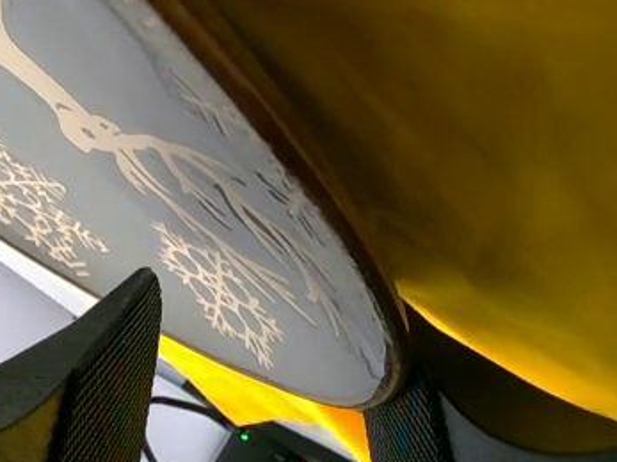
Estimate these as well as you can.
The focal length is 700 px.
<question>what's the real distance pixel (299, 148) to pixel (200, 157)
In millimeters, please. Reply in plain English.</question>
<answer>Approximately 21 mm.</answer>
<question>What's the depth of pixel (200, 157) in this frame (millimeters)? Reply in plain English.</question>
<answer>Close to 103 mm.</answer>
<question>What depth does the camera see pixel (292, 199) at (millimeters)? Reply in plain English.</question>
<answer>It's about 95 mm away.</answer>
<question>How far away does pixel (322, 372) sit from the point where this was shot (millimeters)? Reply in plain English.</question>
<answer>Approximately 144 mm.</answer>
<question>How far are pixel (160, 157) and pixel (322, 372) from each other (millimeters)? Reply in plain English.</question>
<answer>Just about 58 mm.</answer>
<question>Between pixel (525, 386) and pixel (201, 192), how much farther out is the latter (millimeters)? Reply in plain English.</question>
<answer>It's 30 mm farther away.</answer>
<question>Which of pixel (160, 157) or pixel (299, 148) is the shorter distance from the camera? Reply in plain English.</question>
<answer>Pixel (299, 148) sits closer.</answer>
